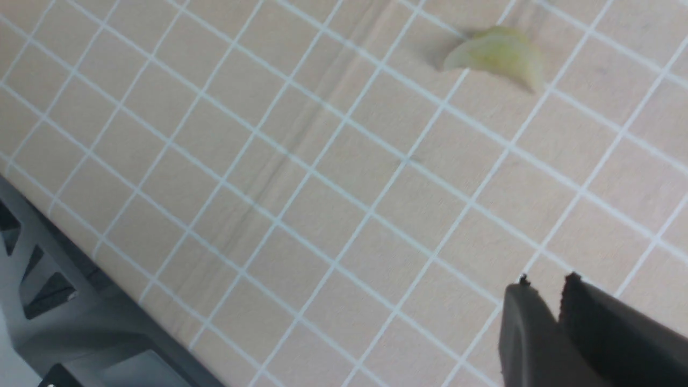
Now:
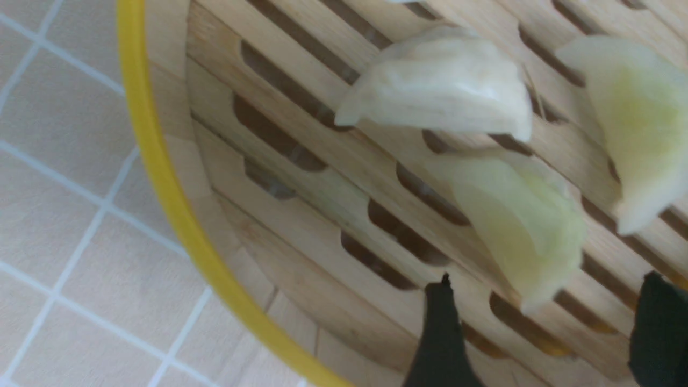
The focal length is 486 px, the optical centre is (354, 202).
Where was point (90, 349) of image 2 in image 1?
out of view
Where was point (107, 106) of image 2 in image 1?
out of view
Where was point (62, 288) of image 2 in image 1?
out of view
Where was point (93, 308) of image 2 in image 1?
out of view
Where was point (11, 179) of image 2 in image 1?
out of view
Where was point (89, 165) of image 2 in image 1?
out of view
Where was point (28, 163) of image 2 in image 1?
out of view
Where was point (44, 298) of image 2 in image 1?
out of view
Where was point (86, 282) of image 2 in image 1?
out of view
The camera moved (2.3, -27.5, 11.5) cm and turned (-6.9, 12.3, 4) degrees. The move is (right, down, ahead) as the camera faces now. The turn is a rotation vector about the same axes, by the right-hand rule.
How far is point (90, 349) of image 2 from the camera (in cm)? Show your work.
Same point in image 1: out of view, so can't triangulate
Depth ≈ 18.1 cm
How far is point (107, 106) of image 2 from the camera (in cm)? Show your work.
Same point in image 1: out of view, so can't triangulate
Depth ≈ 17.3 cm
